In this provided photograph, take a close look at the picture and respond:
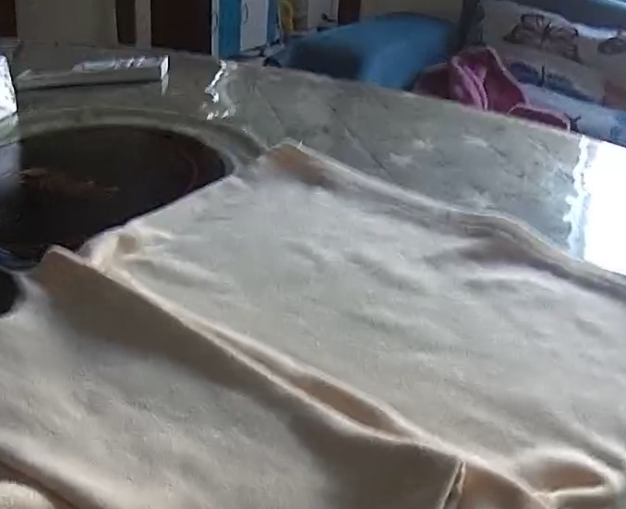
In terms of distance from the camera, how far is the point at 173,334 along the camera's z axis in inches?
10.27

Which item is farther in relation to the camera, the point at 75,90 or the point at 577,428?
the point at 75,90

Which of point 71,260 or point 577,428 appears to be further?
point 71,260

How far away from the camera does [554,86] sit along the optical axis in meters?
1.669

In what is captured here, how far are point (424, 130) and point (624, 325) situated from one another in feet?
0.924

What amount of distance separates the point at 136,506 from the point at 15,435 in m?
0.055

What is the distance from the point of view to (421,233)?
0.386 metres

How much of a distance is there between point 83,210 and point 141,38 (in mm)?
2406

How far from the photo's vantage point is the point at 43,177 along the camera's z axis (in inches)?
17.98

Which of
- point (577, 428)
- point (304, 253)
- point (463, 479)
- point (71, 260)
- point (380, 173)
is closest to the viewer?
point (463, 479)

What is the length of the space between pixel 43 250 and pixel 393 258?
191 mm

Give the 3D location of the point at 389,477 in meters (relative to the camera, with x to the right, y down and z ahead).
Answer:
(0.023, 0.067, 0.198)

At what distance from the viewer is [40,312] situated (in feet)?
0.901

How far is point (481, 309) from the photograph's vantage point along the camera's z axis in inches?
12.49

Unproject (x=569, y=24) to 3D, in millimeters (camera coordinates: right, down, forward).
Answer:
(669, -640, 1681)

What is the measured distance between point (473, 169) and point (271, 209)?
0.548 ft

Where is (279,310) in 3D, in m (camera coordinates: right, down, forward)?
(-0.015, 0.025, 0.306)

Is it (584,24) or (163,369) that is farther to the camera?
(584,24)

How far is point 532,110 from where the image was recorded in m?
1.483

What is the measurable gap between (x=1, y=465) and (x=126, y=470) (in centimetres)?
4.3

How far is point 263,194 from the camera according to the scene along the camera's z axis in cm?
41.9

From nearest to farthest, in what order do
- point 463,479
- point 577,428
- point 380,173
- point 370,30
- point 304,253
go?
point 463,479 < point 577,428 < point 304,253 < point 380,173 < point 370,30

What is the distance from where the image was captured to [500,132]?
570mm
